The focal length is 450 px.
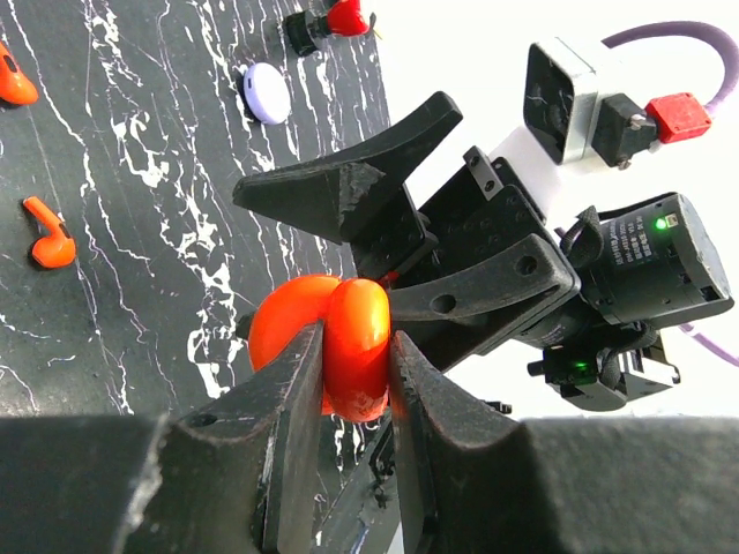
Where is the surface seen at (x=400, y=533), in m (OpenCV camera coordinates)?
(0.049, 0.318, 0.564)

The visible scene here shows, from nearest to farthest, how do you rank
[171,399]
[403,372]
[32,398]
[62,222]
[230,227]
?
[403,372]
[32,398]
[62,222]
[171,399]
[230,227]

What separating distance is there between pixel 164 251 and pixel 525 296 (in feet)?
0.696

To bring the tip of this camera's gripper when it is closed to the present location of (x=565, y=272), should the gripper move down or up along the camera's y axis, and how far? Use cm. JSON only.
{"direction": "up", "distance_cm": 2.1}

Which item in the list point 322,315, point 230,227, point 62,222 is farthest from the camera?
point 230,227

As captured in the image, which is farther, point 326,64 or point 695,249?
point 326,64

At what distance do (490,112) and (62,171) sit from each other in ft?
2.129

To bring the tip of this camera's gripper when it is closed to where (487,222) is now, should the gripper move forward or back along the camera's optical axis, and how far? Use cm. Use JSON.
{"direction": "forward", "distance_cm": 5.1}

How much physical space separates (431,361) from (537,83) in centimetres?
12.7

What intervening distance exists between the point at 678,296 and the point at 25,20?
1.107 ft

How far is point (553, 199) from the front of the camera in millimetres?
196

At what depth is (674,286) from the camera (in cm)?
21.3

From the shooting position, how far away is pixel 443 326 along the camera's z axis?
184mm

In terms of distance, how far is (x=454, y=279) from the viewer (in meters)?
0.172

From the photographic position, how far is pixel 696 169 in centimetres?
63.5

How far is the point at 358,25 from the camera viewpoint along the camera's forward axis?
0.434 m

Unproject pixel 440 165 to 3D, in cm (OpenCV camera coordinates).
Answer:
(13.4, -19.3, 76.4)

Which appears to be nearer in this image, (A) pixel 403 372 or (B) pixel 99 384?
(A) pixel 403 372

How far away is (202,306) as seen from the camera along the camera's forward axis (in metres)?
0.298

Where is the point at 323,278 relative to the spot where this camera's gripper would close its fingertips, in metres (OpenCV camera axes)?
(-0.011, -0.019, 0.012)

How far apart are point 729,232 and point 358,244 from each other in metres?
0.645

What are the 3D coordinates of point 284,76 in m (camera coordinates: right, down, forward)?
(-0.073, -0.195, 0.432)

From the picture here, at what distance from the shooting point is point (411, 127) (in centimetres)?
23.2

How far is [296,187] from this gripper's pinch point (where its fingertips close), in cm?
10.9

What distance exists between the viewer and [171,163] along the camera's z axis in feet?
0.940

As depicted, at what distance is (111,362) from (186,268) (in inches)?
3.04

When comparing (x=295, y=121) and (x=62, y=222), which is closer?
(x=62, y=222)
